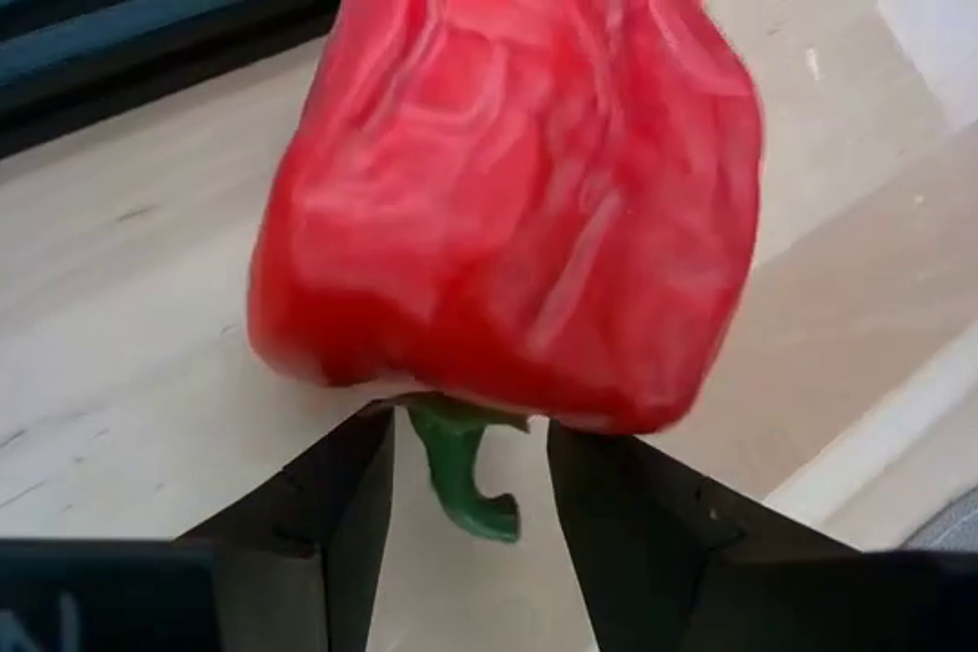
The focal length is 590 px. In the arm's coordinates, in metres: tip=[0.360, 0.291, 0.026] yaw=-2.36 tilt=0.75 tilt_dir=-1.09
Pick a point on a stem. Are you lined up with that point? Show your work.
Stem: at (459, 517)
Where the gripper would land, going straight down: (474, 434)
Error right in the image ≈ 0.003 m
Error up in the image ≈ -0.014 m
Image right, in the arm's axes = (cos(yaw), sin(yaw)) = (cos(-2.36), sin(-2.36)) = (-0.710, -0.704)
Image up, in the arm's axes = (-sin(yaw), cos(yaw)) = (0.704, -0.710)
Move = error right × image right + error up × image up = 0.003 × (-0.710, -0.704) + (-0.014) × (0.704, -0.710) = (-0.012, 0.008) m
New position = tip + move = (0.360, 0.291) + (-0.012, 0.008) = (0.348, 0.299) m
Length of the move = √((-0.012)² + 0.008²) = 0.014 m
Lined up (within 0.02 m)? 0.014 < 0.02, so yes
